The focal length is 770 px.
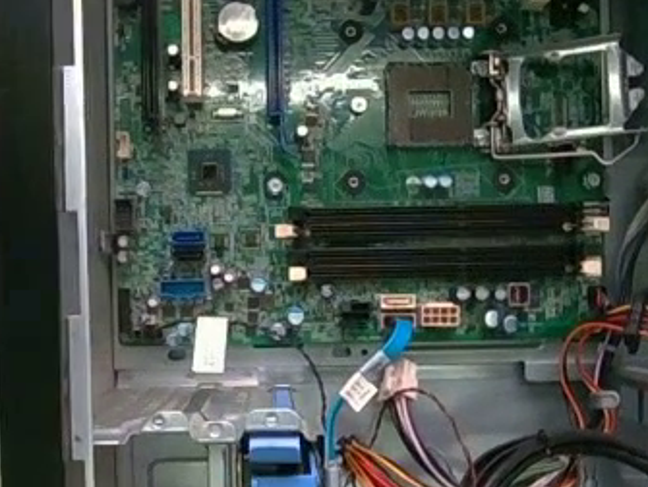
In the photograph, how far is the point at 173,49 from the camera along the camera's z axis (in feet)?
1.224

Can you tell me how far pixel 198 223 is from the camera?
38.0 centimetres

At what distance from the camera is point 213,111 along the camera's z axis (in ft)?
1.264

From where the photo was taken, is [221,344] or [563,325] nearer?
[221,344]

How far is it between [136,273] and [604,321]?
22.5cm

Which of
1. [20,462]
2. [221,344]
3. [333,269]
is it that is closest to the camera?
[20,462]

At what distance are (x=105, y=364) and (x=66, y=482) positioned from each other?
0.439ft

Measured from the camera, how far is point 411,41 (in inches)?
15.48

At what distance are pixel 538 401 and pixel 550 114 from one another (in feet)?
0.474

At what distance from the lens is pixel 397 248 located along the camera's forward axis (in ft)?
1.254

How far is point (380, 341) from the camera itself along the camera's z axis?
384 millimetres

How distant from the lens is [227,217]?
38.2 cm

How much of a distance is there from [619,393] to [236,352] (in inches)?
7.27

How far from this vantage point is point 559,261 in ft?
1.268

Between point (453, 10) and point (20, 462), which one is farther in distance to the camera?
point (453, 10)

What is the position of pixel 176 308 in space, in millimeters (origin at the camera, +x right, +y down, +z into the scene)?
(-74, 32, 377)

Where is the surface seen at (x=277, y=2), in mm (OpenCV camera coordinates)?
(-24, -119, 388)

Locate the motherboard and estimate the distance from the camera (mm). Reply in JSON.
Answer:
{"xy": [354, 78], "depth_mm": 391}
